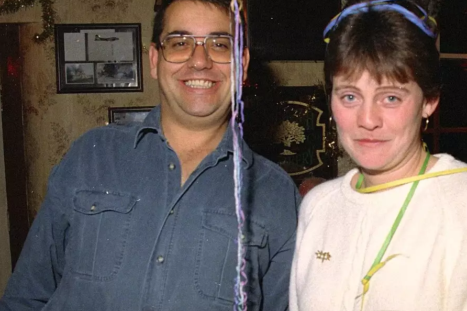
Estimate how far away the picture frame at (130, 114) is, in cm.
405.5
